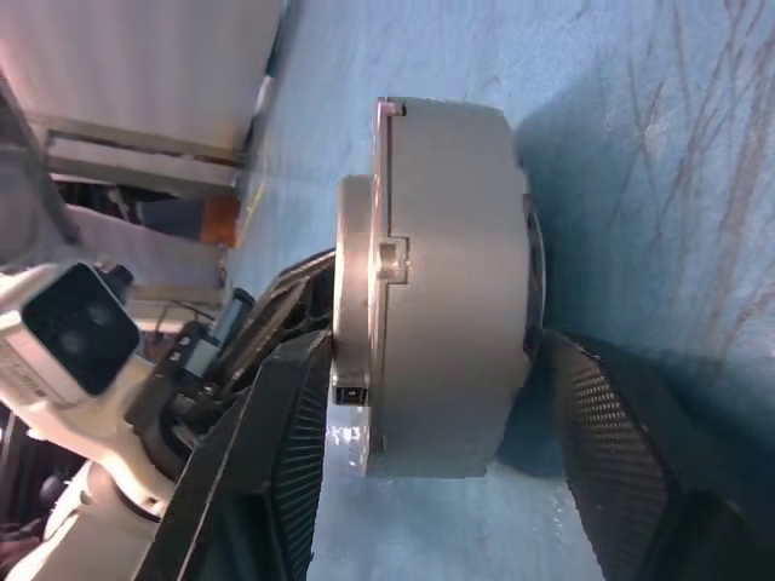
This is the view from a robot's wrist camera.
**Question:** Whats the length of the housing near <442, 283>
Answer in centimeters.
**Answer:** 8.4 centimeters

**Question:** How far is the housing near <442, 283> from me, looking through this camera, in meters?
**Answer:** 0.087 meters

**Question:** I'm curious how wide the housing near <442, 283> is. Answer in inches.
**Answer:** 1.6 inches

